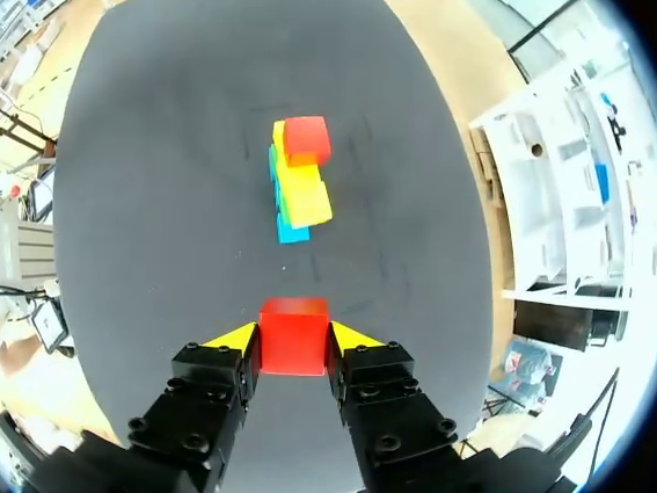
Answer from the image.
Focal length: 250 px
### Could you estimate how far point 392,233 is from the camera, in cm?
30.4

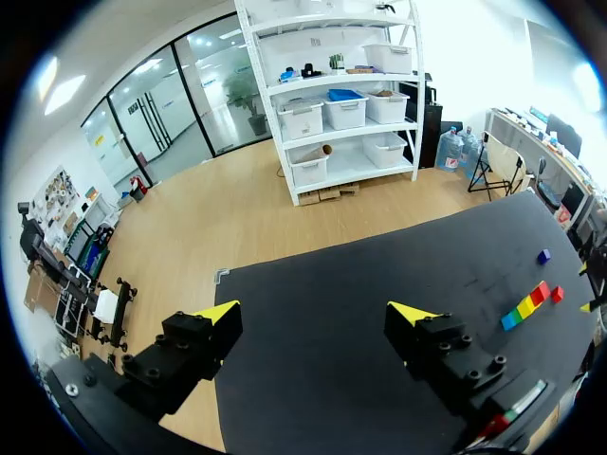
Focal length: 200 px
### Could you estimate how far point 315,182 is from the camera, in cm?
156.3

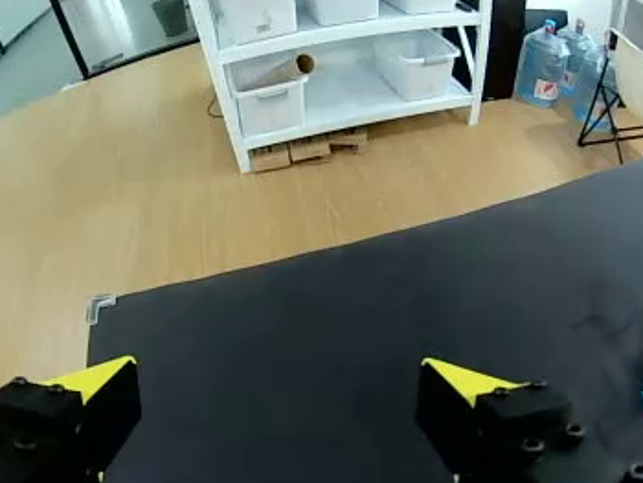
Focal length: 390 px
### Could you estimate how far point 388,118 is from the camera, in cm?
160.0

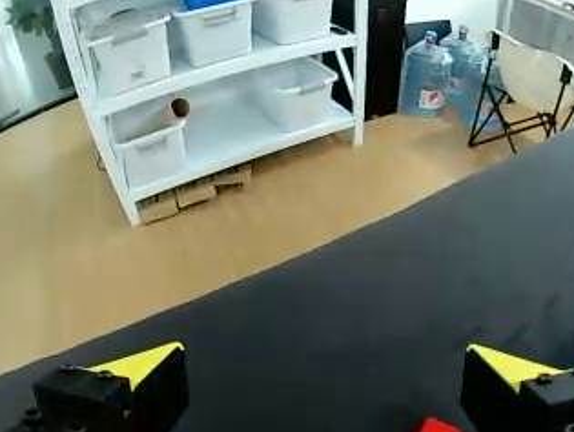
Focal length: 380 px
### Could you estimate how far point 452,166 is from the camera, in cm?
166.9

